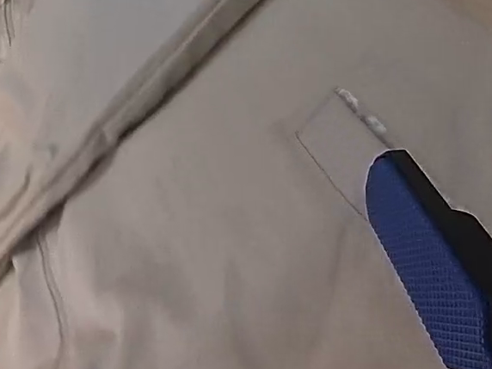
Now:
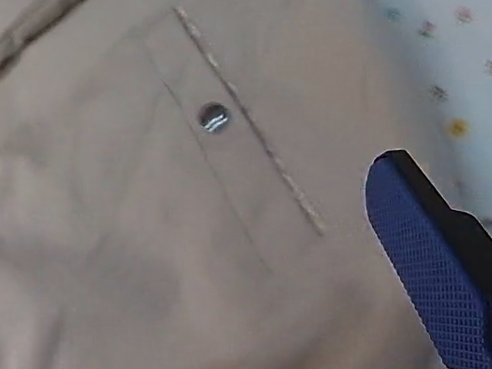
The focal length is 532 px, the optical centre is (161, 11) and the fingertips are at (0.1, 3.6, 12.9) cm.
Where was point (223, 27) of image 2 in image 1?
[420, 118]
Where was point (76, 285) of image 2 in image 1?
out of view
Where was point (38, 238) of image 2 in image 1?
out of view
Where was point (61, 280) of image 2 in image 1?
out of view
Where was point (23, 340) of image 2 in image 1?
out of view
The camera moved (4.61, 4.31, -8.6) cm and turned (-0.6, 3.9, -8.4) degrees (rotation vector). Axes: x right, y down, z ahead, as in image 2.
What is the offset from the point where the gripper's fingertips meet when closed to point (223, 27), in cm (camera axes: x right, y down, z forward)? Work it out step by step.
In image 1: (420, 118)
Lens distortion: too large to triangulate
Depth by eye ~ 27.2 cm
Right of the camera = (x - centre x) * depth / focal length = (223 - 161) * 27.2 / 532 = 3.2 cm
Down from the camera = (y - centre y) * depth / focal length = (27 - 11) * 27.2 / 532 = 0.8 cm
From the fingertips = (right, down, depth) - fingertips = (3.2, 0.8, 27.2) - (0.1, 3.6, 12.9) = (3.1, -2.8, 14.3) cm
If I closed now, would that point be between the fingertips? no
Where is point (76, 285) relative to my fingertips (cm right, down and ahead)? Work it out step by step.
In image 1: out of view, so can't triangulate
Depth by eye ~ 23.5 cm
Right of the camera ~ -4.2 cm
Down from the camera ~ 13.5 cm
From the fingertips = (right, down, depth) - fingertips = (-4.2, 13.5, 23.5) - (0.1, 3.6, 12.9) = (-4.3, 9.9, 10.6) cm
If I closed now, would that point be between the fingertips? no
